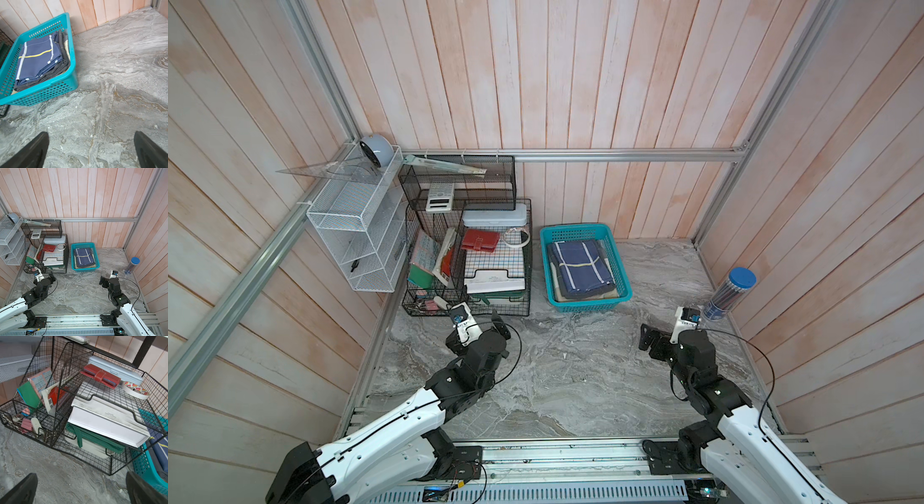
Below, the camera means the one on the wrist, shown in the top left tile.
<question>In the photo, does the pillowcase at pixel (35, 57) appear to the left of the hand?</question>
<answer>Yep.</answer>
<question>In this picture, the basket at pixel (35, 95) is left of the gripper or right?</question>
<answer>Left.</answer>
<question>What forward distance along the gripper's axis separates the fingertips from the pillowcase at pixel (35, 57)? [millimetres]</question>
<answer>253 mm.</answer>
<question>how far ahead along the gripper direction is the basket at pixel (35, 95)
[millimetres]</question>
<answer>153 mm.</answer>
